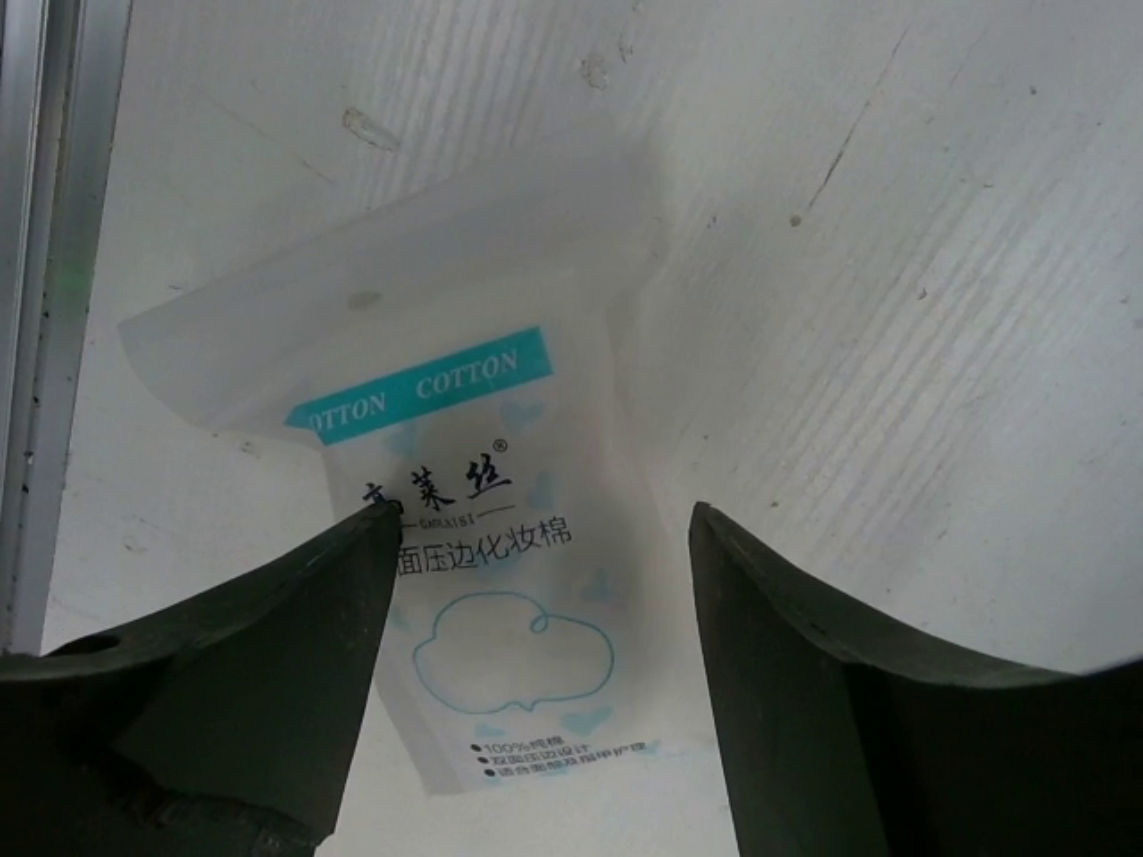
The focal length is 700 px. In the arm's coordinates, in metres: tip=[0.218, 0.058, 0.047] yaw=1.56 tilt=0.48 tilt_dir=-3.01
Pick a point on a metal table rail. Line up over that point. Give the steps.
Metal table rail: at (36, 268)
Where the gripper would land: (542, 516)
Offset right in the picture ≈ -0.138 m
Offset up in the picture ≈ 0.043 m
Picture right, in the arm's axes = (cos(yaw), sin(yaw)) = (cos(1.56), sin(1.56)) = (0.011, 1.000)
Picture up, in the arm's axes = (-sin(yaw), cos(yaw)) = (-1.000, 0.011)
Move = offset right × picture right + offset up × picture up = -0.138 × (0.011, 1.000) + 0.043 × (-1.000, 0.011) = (-0.045, -0.138) m
Goal = tip + move = (0.218, 0.058) + (-0.045, -0.138) = (0.173, -0.080) m
Length of the move = √((-0.045)² + (-0.138)²) = 0.145 m
Lined up already (within 0.02 m)? 0.145 ≥ 0.02, so no
